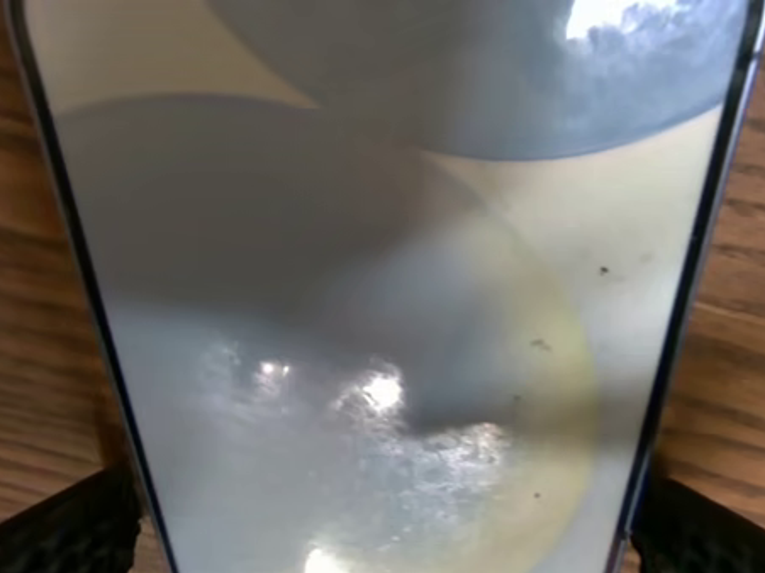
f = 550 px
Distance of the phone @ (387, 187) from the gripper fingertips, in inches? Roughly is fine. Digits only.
2
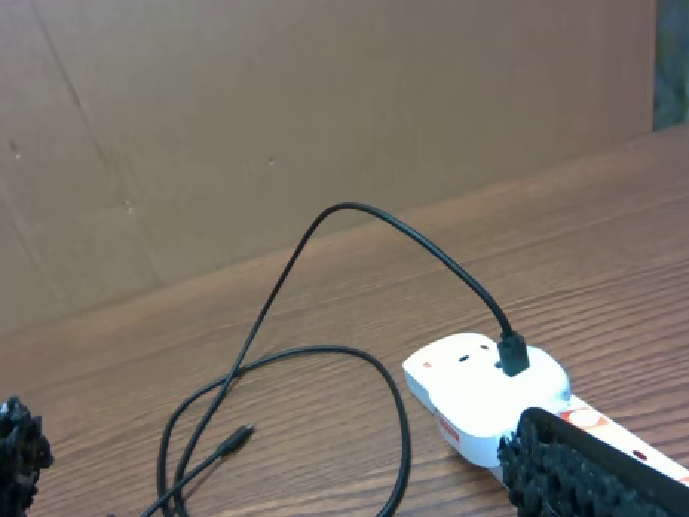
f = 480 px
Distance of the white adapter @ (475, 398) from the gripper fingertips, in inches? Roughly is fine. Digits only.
8
